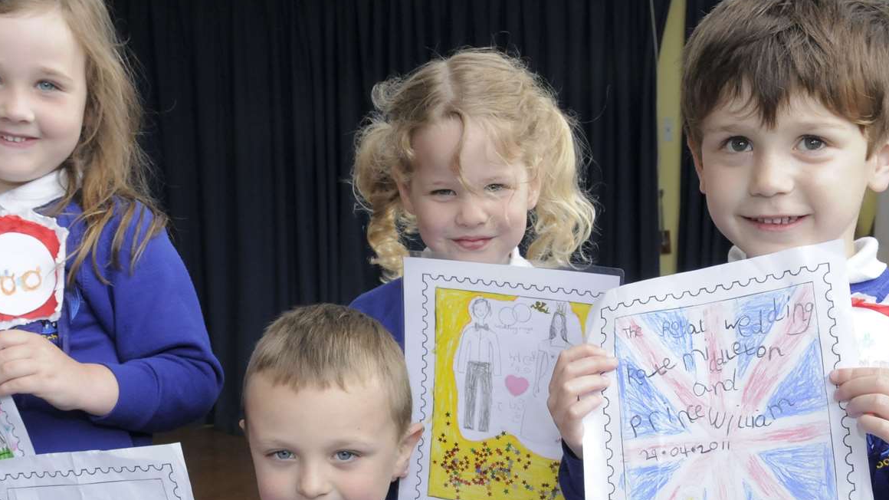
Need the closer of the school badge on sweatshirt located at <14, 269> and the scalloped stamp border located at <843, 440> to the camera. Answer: the scalloped stamp border
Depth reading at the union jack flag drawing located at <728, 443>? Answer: 1.20 m
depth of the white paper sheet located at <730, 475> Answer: 1.20 m
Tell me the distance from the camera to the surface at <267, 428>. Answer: 1.26 m
